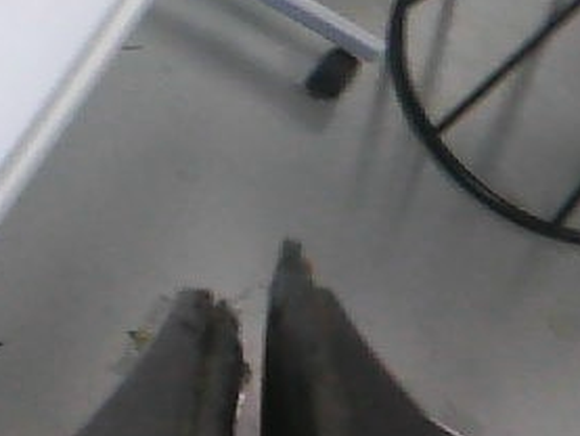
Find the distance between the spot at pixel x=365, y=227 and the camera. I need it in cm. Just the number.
122.9
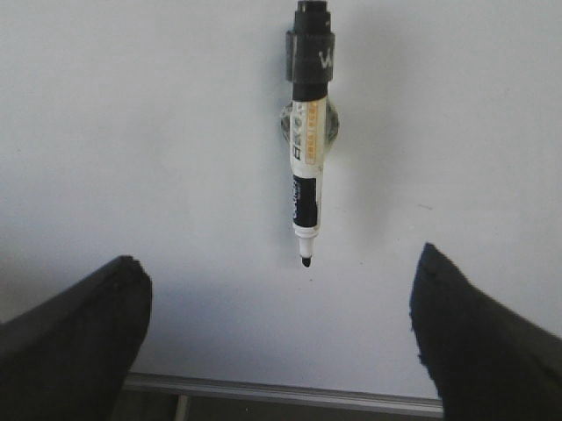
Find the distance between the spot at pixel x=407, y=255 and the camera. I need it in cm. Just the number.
26.1
